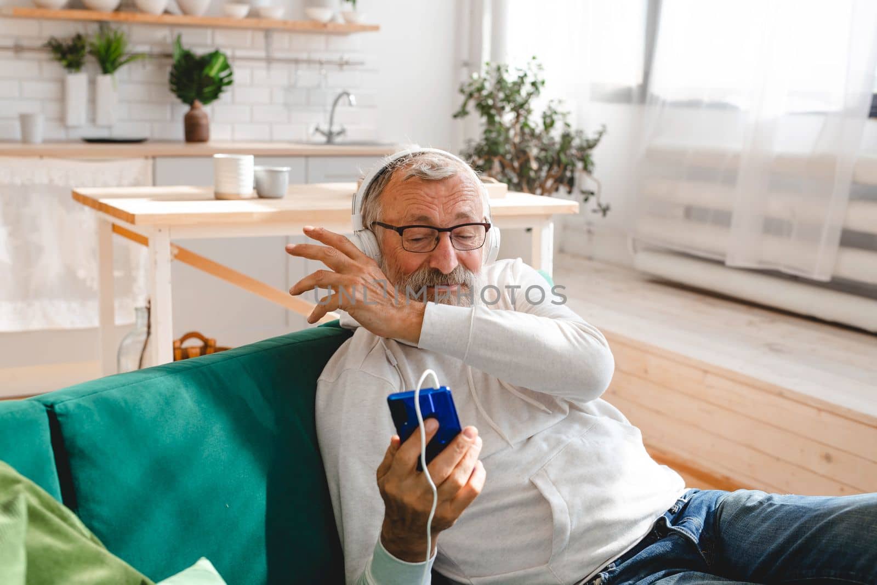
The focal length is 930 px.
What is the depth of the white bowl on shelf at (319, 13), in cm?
513.7
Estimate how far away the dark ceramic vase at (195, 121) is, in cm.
477.0
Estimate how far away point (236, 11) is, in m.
4.906
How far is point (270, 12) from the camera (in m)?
5.004
